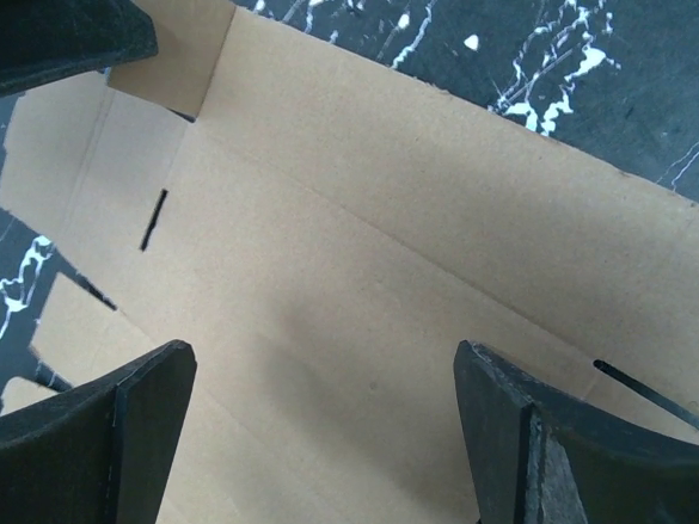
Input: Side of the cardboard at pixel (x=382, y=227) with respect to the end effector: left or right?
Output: Right
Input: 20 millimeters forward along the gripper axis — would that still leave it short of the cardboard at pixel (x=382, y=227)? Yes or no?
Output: Yes
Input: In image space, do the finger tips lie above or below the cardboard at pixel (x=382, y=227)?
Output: Below
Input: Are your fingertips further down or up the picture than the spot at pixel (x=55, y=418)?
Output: Up
